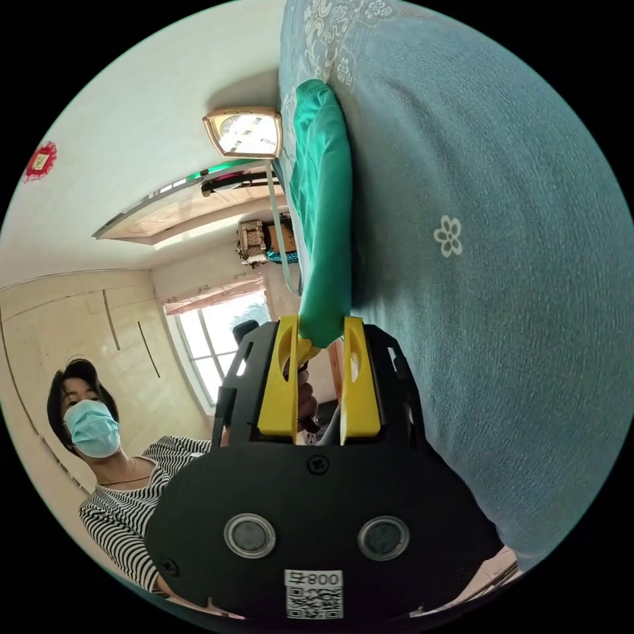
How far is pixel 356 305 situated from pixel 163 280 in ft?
13.78

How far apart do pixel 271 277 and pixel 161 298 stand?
241.8 centimetres

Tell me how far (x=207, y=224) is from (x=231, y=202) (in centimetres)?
47.5

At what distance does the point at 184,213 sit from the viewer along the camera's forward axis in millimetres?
1472

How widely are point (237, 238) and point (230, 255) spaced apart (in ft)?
1.06

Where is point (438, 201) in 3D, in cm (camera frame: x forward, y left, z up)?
(8.3, -7.1, 7.1)

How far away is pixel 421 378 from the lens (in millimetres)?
136

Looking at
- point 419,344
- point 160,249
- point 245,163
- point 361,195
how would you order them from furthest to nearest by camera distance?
point 160,249 → point 245,163 → point 361,195 → point 419,344

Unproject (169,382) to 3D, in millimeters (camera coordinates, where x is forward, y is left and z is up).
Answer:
(2991, 3137, -1263)

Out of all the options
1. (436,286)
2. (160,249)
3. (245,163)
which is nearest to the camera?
(436,286)

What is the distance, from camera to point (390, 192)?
125mm

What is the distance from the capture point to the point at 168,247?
2.16m

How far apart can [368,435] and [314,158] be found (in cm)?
33.3

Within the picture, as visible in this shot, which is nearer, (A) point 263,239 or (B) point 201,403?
(A) point 263,239

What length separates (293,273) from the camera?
320.7 cm

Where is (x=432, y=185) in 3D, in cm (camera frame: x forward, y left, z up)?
(8.2, -6.9, 8.2)

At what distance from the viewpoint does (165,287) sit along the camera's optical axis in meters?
2.93

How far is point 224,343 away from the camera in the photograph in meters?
3.71

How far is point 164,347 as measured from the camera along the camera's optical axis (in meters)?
3.04

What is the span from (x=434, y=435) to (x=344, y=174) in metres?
0.25

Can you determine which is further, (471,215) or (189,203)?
(189,203)

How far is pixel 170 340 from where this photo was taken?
3245 mm

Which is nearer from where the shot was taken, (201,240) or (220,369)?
(201,240)
